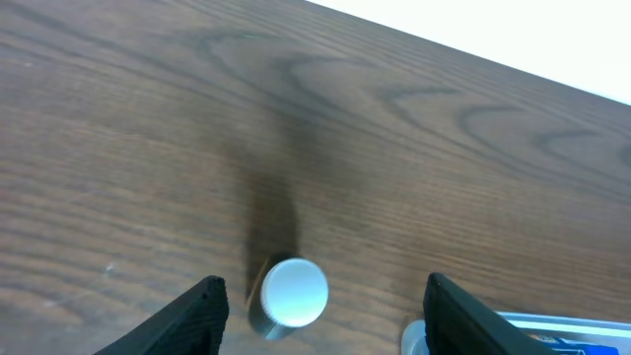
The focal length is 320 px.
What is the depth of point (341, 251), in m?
0.270
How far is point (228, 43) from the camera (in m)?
0.315
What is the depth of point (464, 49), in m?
0.390
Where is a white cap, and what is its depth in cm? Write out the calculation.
Pixel: (294, 289)
Edge pixels: (294, 258), (294, 326)
Span in pixels = 326 - 258 = 68 px
Physical span ≈ 2.9 cm
Depth = focal length * physical span / span in pixels = 320 * 2.9 / 68 = 13.6 cm
